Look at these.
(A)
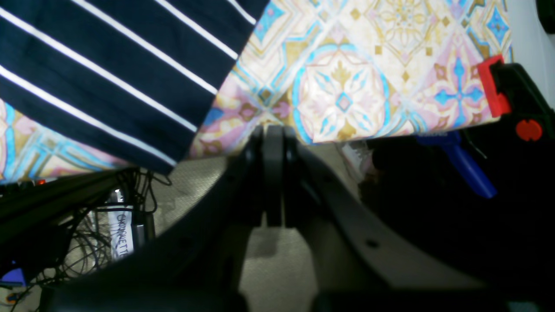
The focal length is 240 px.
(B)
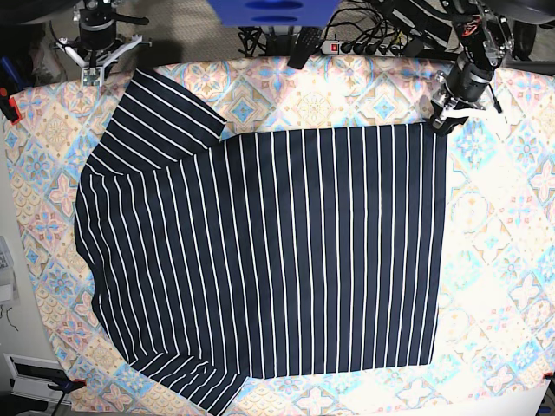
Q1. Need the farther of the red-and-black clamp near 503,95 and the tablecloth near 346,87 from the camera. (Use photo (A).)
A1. the red-and-black clamp

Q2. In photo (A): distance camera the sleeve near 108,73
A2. 13.1 cm

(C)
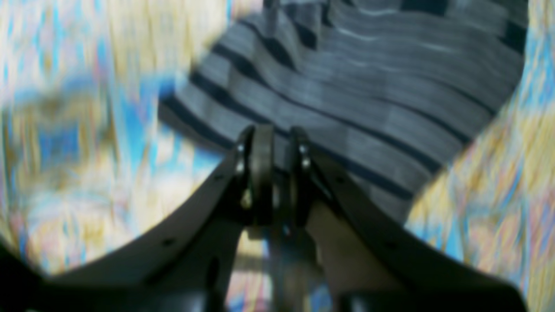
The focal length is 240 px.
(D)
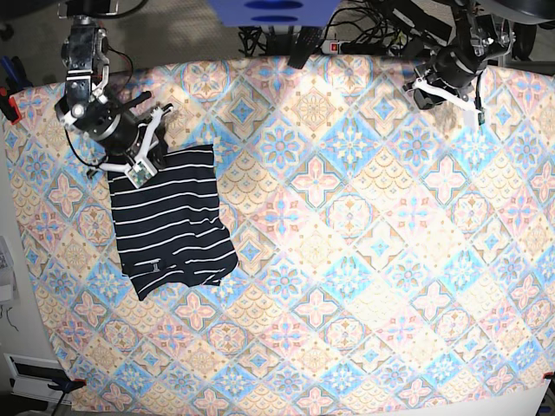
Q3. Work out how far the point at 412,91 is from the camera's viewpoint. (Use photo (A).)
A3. 20.2 cm

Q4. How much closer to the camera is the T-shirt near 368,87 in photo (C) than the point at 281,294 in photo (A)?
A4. 78.1 cm

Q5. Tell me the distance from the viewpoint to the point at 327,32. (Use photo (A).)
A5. 17.4 cm

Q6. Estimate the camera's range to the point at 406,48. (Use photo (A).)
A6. 19.9 cm

